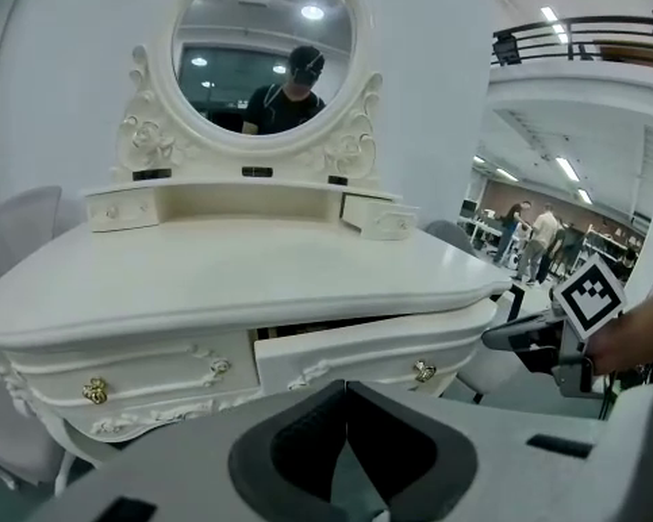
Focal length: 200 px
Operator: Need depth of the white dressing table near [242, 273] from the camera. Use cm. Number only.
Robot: 22.7
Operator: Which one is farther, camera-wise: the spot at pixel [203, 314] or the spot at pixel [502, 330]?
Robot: spot at pixel [502, 330]
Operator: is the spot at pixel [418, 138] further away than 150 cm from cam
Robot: No.
